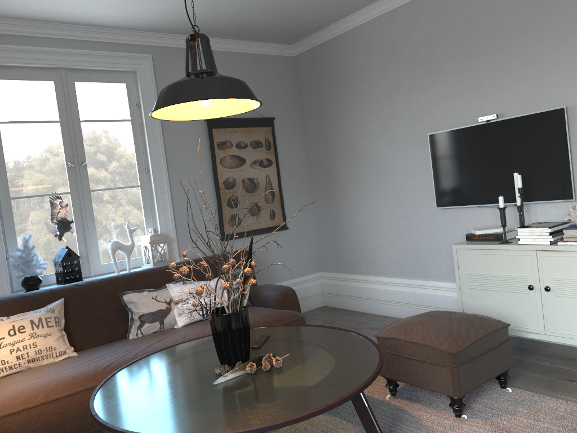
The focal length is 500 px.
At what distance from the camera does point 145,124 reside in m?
4.24

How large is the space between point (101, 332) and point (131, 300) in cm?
30

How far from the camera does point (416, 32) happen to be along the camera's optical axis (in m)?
4.02

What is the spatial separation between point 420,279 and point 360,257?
2.36ft

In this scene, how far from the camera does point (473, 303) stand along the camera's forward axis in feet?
10.9

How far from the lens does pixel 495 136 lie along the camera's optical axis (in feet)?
11.7

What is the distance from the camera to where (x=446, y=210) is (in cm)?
401

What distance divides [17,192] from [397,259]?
3135 mm

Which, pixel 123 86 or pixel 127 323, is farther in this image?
pixel 123 86

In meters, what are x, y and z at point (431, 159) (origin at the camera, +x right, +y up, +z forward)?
(1.15, 0.43, 4.02)

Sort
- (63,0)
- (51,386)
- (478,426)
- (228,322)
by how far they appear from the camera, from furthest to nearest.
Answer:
(63,0) > (51,386) > (478,426) > (228,322)

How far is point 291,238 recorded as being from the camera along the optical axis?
513 centimetres

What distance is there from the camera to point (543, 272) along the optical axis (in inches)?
115

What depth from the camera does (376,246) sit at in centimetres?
467

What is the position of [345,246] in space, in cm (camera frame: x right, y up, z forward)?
(57, -33, 500)

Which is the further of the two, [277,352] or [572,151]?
[572,151]

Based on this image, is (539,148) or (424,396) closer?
(424,396)

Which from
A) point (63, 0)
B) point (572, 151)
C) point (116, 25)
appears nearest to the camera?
point (572, 151)

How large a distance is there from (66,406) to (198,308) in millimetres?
1074

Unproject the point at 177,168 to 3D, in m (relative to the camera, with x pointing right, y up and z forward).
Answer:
(-0.98, 0.39, 4.41)

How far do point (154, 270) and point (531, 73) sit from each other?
2950 millimetres

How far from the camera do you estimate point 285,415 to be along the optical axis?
1740mm

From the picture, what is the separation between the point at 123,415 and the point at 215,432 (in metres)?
0.45
